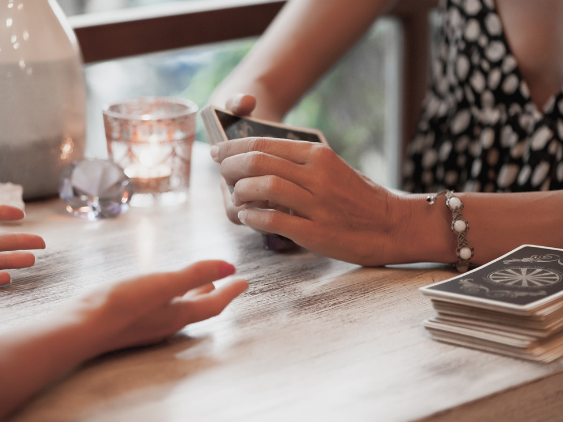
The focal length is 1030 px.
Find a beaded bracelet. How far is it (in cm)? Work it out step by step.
Location: (457, 229)
Opposite edges: (446, 191), (468, 269)
Size in the image = sqrt((468 - 446)^2 + (269 - 191)^2) = 81 px
Actual size ≈ 6.3 cm
Depth = focal length * actual size / size in the image = 1030 * 6.3 / 81 = 80.1 cm
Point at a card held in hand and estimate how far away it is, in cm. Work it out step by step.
Location: (251, 127)
Opposite edges: (202, 119), (325, 138)
Size in the image = sqrt((325 - 202)^2 + (138 - 119)^2) = 124 px
Actual size ≈ 10.3 cm
Depth = focal length * actual size / size in the image = 1030 * 10.3 / 124 = 85.6 cm
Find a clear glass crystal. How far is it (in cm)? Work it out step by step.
Location: (95, 189)
Opposite edges: (60, 181), (131, 196)
Size in the image = sqrt((131 - 60)^2 + (196 - 181)^2) = 73 px
Actual size ≈ 6.2 cm
Depth = focal length * actual size / size in the image = 1030 * 6.2 / 73 = 87.5 cm
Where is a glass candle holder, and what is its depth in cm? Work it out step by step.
Location: (153, 146)
Opposite edges: (143, 96), (165, 204)
Size in the image = sqrt((165 - 143)^2 + (204 - 96)^2) = 110 px
Actual size ≈ 10.0 cm
Depth = focal length * actual size / size in the image = 1030 * 10.0 / 110 = 93.6 cm
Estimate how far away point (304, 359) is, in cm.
66.2
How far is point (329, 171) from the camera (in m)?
0.78
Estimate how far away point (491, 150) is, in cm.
101.8
